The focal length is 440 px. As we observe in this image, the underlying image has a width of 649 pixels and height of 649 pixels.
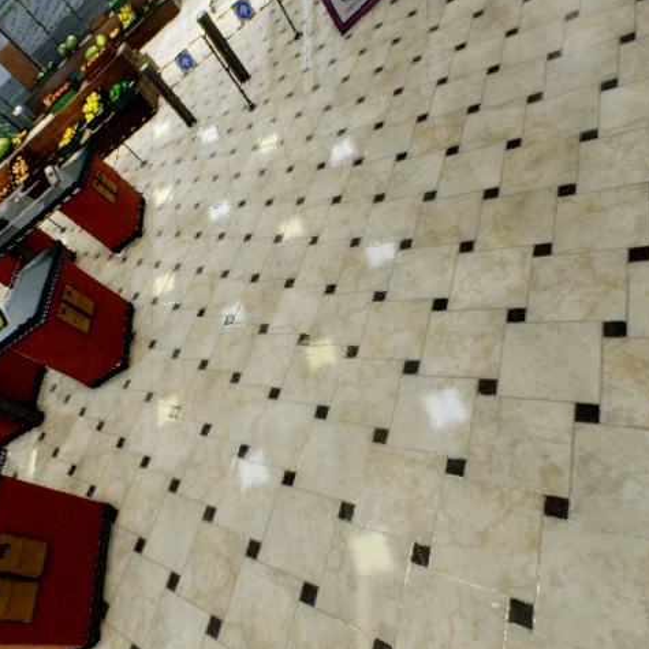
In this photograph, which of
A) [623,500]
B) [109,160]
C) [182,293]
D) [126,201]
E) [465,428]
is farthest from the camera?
[109,160]

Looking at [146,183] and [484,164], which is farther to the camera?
[146,183]

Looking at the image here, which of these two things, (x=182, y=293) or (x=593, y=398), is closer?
(x=593, y=398)

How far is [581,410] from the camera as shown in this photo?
2.05m

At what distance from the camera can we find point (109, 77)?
8.47 m

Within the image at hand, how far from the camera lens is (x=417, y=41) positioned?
457cm

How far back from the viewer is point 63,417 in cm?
430

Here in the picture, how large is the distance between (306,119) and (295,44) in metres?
2.22

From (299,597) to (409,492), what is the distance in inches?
30.7

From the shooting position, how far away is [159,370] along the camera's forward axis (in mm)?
3872

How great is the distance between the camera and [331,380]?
284cm

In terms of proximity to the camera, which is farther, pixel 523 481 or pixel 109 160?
pixel 109 160

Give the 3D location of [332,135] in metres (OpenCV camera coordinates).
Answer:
(0.07, -1.89, 4.46)

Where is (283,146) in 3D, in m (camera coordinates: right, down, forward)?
(-0.47, -1.97, 4.89)

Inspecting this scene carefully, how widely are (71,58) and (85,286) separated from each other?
13.4m

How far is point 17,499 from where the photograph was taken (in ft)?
8.55

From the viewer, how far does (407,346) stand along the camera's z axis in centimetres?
269

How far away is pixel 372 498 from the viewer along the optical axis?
2300 mm

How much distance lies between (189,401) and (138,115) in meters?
7.12

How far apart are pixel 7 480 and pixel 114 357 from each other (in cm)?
155

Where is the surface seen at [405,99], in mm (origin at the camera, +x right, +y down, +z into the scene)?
(723, -2069, 4132)

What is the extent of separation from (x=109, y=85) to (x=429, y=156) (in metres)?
7.94

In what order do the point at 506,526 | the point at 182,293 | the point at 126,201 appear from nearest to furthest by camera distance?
the point at 506,526, the point at 182,293, the point at 126,201
